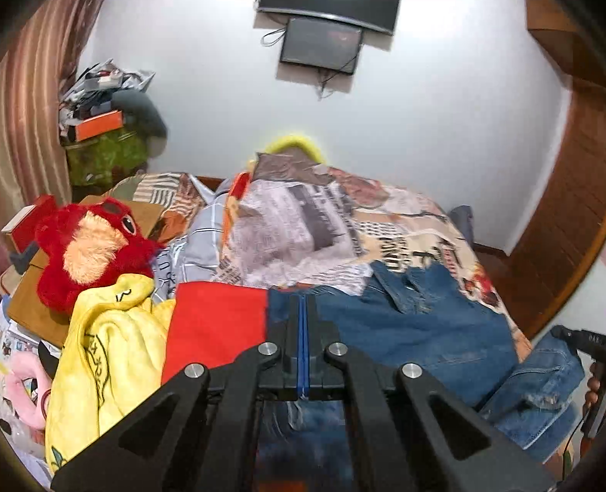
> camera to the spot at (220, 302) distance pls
31.3 centimetres
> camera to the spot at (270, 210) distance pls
47.6 centimetres
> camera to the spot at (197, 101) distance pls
111.4 centimetres
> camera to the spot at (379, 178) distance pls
139.3 centimetres
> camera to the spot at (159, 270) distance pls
43.6 centimetres
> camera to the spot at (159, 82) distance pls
100.3 centimetres
